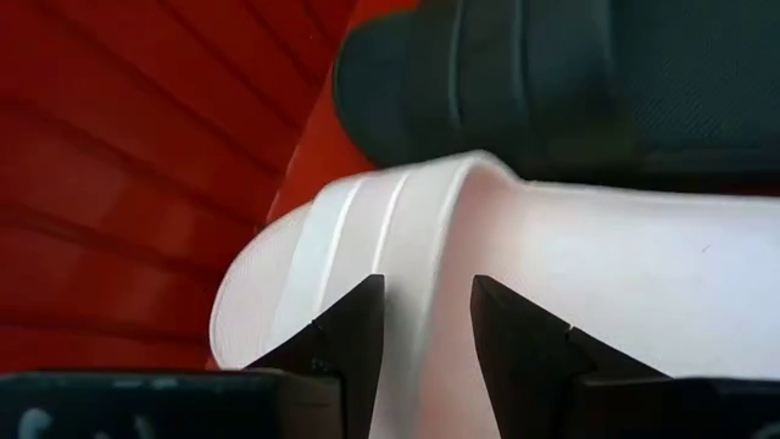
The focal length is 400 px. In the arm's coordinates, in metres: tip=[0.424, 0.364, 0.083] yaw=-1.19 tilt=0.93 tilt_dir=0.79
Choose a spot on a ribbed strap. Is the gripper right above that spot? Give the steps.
Ribbed strap: pixel (354, 220)
Going straight down, the gripper lands at: (430, 292)
Error right in the image ≈ -0.027 m
Error up in the image ≈ 0.030 m
Image right, in the arm's axes = (cos(yaw), sin(yaw)) = (cos(-1.19), sin(-1.19)) = (0.372, -0.928)
Image up, in the arm's axes = (-sin(yaw), cos(yaw)) = (0.928, 0.372)
Move = error right * image right + error up * image up = -0.027 * (0.372, -0.928) + 0.030 * (0.928, 0.372) = (0.018, 0.036) m
Target = tip + move = (0.424, 0.364) + (0.018, 0.036) = (0.442, 0.400) m
Distance to move = sqrt(0.018^2 + 0.036^2) = 0.040 m
Lined up (within 0.02 m)? 0.040 >= 0.02, so no
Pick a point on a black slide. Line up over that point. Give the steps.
Black slide: pixel (550, 73)
Going straight down, the gripper lands at: (430, 292)
Error right in the image ≈ 0.043 m
Error up in the image ≈ 0.065 m
Image right, in the arm's axes = (cos(yaw), sin(yaw)) = (cos(-1.19), sin(-1.19)) = (0.372, -0.928)
Image up, in the arm's axes = (-sin(yaw), cos(yaw)) = (0.928, 0.372)
Move = error right * image right + error up * image up = 0.043 * (0.372, -0.928) + 0.065 * (0.928, 0.372) = (0.076, -0.016) m
Target = tip + move = (0.424, 0.364) + (0.076, -0.016) = (0.500, 0.348) m
Distance to move = sqrt(0.076^2 + (-0.016)^2) = 0.078 m
Lined up already (within 0.02 m)? 0.078 >= 0.02, so no
